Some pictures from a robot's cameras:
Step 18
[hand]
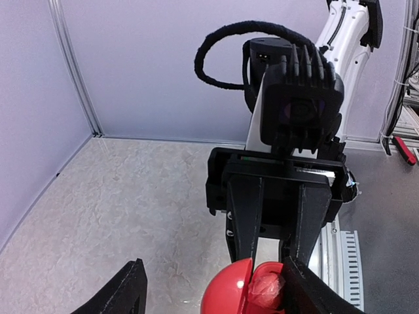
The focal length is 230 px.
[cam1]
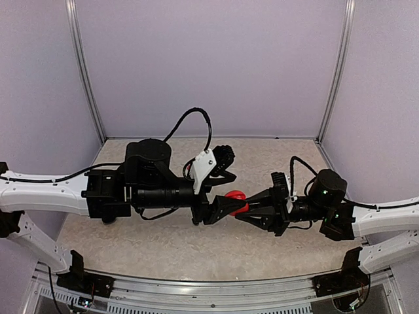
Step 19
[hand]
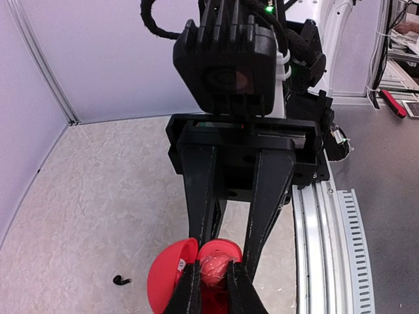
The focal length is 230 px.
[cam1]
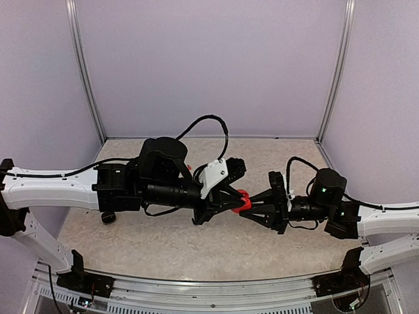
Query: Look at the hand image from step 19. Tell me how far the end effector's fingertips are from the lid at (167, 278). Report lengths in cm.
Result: Around 2.0 cm
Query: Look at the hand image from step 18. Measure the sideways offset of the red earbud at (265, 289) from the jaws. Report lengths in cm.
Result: Right 2.2 cm
